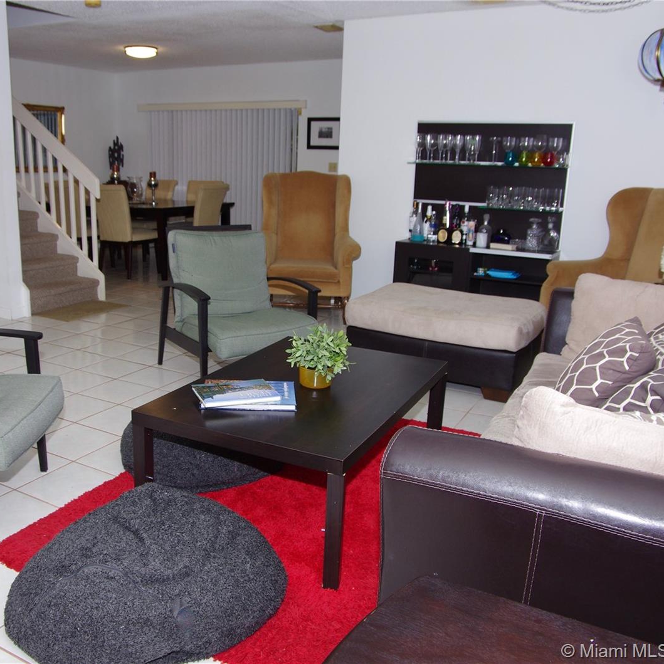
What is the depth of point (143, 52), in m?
7.125
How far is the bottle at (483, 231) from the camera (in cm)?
520.0
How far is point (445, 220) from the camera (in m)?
5.355
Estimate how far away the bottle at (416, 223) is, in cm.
555.3
